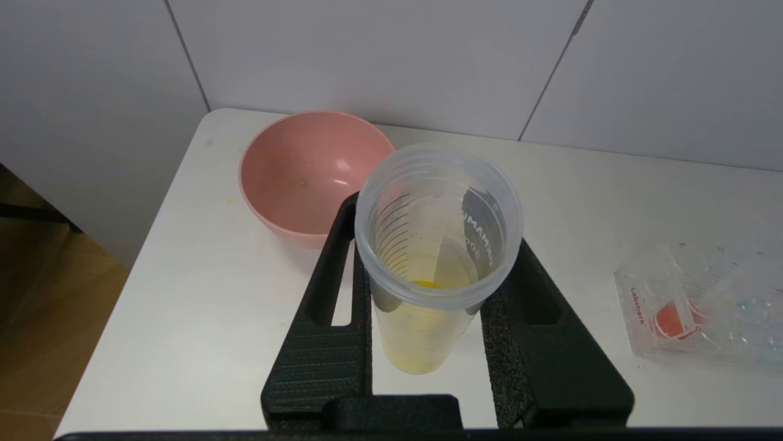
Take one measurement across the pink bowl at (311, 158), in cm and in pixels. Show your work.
True span: about 14.0 cm
Opposite edges: (263, 223), (346, 114)
Apparent span = sqrt((346 - 263)^2 + (223 - 114)^2) = 137 px
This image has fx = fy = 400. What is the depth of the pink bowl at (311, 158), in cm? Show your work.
Distance = focal length * true span / apparent span = 400 * 14.0 / 137 = 40.9 cm
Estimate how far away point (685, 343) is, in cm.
36.7
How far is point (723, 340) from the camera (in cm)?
38.8
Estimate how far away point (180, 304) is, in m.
0.376
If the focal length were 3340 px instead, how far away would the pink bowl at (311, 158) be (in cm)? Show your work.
Distance = focal length * true span / apparent span = 3340 * 14.0 / 137 = 341.3 cm
